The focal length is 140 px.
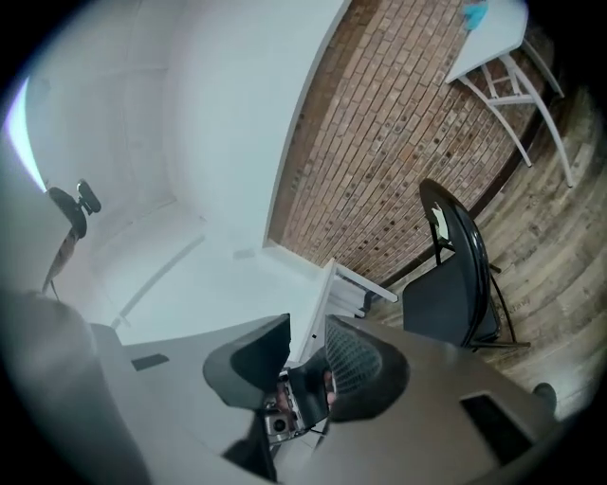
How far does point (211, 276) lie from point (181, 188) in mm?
1266

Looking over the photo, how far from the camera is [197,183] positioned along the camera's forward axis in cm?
126.9

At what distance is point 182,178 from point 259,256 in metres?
1.374

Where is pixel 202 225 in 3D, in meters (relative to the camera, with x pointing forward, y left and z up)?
(1.542, 1.304, 0.256)

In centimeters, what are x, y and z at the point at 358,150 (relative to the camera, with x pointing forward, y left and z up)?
(77.4, -32.8, 61.0)

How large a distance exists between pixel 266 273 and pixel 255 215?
1.935 feet

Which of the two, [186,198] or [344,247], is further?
[186,198]

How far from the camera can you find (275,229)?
1.495 metres

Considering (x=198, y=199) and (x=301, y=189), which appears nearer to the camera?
(x=301, y=189)

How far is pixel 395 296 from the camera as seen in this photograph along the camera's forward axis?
3.797 feet

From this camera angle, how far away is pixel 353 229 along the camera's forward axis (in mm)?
1153

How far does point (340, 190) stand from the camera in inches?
39.14

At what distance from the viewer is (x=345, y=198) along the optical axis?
39.99 inches

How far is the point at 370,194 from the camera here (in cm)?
92.6

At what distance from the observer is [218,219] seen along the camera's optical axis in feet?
4.951

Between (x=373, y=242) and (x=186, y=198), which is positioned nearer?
(x=373, y=242)

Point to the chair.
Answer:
(454, 284)

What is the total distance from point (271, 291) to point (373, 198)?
1.193 meters
